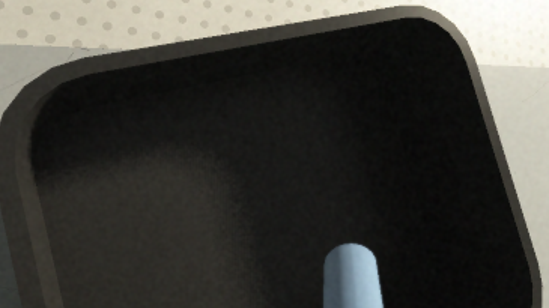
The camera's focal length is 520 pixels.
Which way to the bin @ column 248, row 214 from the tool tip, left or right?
Left
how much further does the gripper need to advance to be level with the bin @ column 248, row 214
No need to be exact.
14 cm
